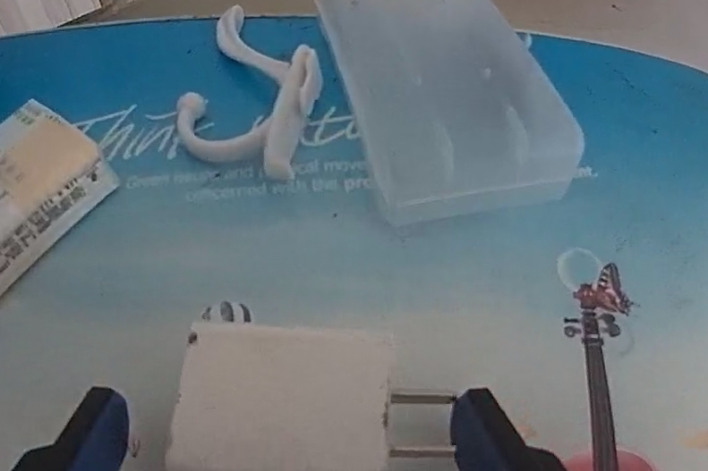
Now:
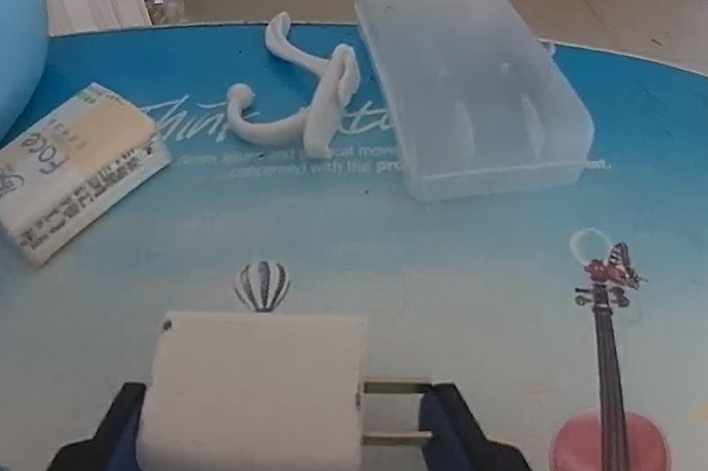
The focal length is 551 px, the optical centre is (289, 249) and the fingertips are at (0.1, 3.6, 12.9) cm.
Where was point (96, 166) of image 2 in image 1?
[37, 200]
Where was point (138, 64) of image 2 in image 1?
[80, 69]
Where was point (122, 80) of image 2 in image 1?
[63, 90]
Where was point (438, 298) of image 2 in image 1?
[418, 337]
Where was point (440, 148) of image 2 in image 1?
[418, 169]
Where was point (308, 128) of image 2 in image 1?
[268, 144]
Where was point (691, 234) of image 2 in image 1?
[681, 249]
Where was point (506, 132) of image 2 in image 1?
[488, 147]
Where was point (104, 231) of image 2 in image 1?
[52, 269]
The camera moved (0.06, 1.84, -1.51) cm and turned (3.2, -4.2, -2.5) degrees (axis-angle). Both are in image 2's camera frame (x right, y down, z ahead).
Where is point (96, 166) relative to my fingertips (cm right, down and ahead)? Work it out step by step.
In image 1: (37, 200)
Lens distortion: noticeable, but triangulation still works here
Without the rotation = (37, 200) rotated by (-3.2, 4.2, 2.5) degrees = (87, 222)
Shift in y = 222 − 166 = 56 px
Pixels from centre = 222 − 249 = -27 px
Depth = (focal length × move down − pixels from centre × move ahead) / shift = (551 × 1.84 − (-27) × (-1.51)) / 56 = (1013.84 − 40.77) / 56 = 973.07 / 56 = 17.4 cm
Right of the camera ≈ -6.4 cm
Down from the camera ≈ -2.7 cm
Offset = (right, down, depth) − fingertips = (-6.4, -2.7, 17.4) − (0.1, 3.6, 12.9) = (-6.5, -6.3, 4.5) cm
Between the fingers? no
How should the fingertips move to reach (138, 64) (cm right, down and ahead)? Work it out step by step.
In image 1: (80, 69)
Lens distortion: too large to triangulate
Depth ≈ 24.0 cm
Right of the camera ≈ -7.0 cm
Down from the camera ≈ -8.6 cm
Offset = (right, down, depth) − fingertips = (-7.0, -8.6, 24.0) − (0.1, 3.6, 12.9) = (-7.1, -12.2, 11.1) cm
Between the fingers? no
